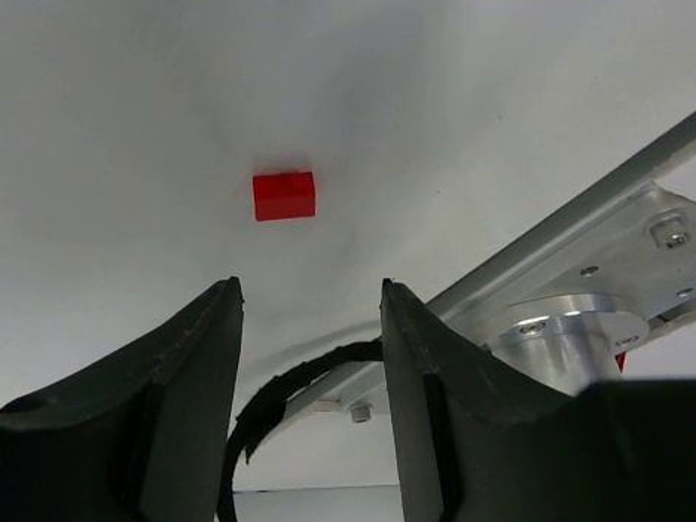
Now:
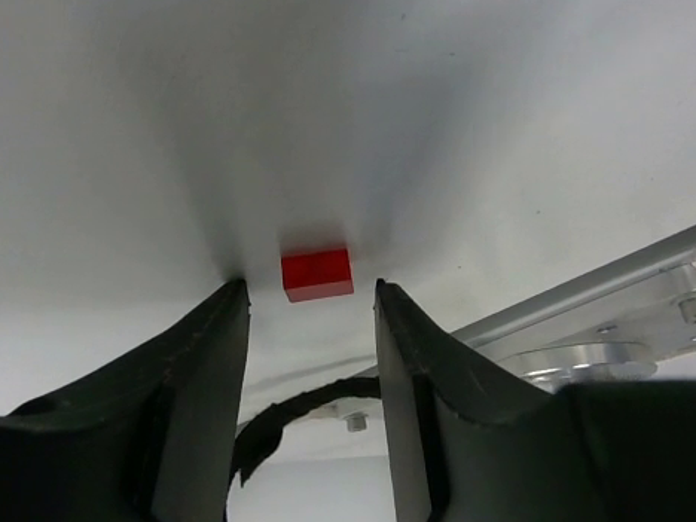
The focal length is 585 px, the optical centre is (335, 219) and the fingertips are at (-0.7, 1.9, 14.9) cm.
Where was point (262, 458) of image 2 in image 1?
[267, 431]
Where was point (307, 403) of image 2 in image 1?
[308, 373]
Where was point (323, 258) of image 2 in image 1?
[291, 178]
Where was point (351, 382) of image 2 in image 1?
[351, 348]
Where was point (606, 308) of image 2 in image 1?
[584, 246]
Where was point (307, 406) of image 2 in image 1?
[308, 376]
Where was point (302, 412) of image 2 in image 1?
[304, 383]
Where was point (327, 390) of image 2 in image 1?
[328, 358]
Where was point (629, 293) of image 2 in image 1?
[604, 227]
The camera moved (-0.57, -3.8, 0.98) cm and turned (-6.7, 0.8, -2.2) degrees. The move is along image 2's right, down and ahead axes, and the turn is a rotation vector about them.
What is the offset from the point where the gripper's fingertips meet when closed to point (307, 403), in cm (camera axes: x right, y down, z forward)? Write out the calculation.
Same point in image 1: (308, 373)
Lens distortion: small
With the camera's turn undone = (308, 373) rotated by (6.7, -0.8, 2.2) degrees = (296, 301)
Shift in y = 301 - 403 = -102 px
Pixels from centre = 301 - 219 = 82 px
Depth = (focal length × move down - pixels from centre × move ahead) / shift = (585 × (-3.8) - 82 × 0.98) / (-102) = (-2223 - 80.36) / (-102) = -2303.36 / (-102) = 22.6 cm
Right of the camera = (x - centre x) × depth / focal length = (307 - 335) × 22.6 / 585 = -1.1 cm
Down from the camera = (y - centre y) × depth / focal length = (403 - 219) × 22.6 / 585 = 7.1 cm
Offset = (right, down, depth) - fingertips = (-1.1, 7.1, 22.6) - (-0.7, 1.9, 14.9) = (-0.4, 5.2, 7.7) cm
Would closing now pinch that exact spot? no
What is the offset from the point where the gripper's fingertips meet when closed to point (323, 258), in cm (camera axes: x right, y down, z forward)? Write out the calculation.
Same point in image 1: (291, 178)
Lens distortion: small
With the camera's turn undone = (291, 178) rotated by (6.7, -0.8, 2.2) degrees = (285, 106)
Shift in y = 106 - 258 = -152 px
Pixels from centre = 106 - 219 = -113 px
Depth = (focal length × move down - pixels from centre × move ahead) / shift = (585 × (-3.8) - (-113) × 0.98) / (-152) = (-2223 - (-110.74)) / (-152) = -2112.26 / (-152) = 13.9 cm
Right of the camera = (x - centre x) × depth / focal length = (323 - 335) × 13.9 / 585 = -0.3 cm
Down from the camera = (y - centre y) × depth / focal length = (258 - 219) × 13.9 / 585 = 0.9 cm
Offset = (right, down, depth) - fingertips = (-0.3, 0.9, 13.9) - (-0.7, 1.9, 14.9) = (0.4, -1.0, -1.0) cm
Would closing now pinch that exact spot? maybe
